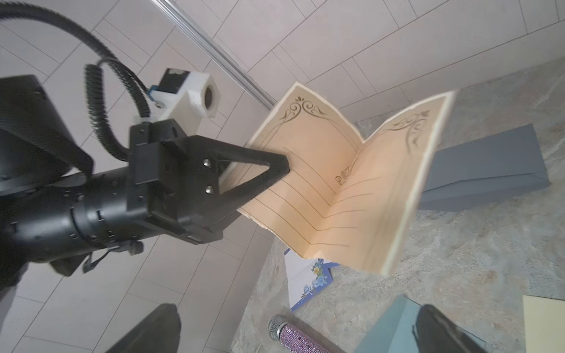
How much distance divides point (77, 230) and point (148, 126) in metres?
0.087

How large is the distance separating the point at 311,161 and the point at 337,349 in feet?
1.314

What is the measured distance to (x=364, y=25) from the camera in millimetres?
519

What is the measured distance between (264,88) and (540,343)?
81.3cm

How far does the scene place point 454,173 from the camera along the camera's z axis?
0.457 metres

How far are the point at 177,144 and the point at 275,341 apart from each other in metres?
0.556

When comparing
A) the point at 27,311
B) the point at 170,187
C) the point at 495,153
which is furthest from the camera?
the point at 27,311

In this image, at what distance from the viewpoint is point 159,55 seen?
682mm

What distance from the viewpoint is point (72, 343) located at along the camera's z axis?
55.8 centimetres

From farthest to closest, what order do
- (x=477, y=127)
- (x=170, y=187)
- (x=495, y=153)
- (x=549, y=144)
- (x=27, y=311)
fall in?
(x=27, y=311) → (x=477, y=127) → (x=495, y=153) → (x=549, y=144) → (x=170, y=187)

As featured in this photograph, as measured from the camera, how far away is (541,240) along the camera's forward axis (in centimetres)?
32.1

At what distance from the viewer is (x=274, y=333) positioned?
542 millimetres

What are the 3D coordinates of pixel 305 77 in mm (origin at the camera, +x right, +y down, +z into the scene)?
(69, -270, 717)

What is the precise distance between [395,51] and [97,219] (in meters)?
0.601

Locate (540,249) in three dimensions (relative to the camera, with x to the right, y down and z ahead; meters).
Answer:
(0.354, 0.093, 0.318)

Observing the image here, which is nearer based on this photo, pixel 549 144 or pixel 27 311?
pixel 549 144

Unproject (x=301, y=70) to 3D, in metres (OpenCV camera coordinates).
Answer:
(0.056, -0.282, 0.701)

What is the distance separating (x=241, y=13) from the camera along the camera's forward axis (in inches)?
24.59

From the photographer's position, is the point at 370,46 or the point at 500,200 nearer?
the point at 500,200

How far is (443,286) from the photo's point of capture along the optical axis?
1.258 feet

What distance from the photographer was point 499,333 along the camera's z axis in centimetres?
31.0

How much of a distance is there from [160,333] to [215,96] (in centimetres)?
23.6
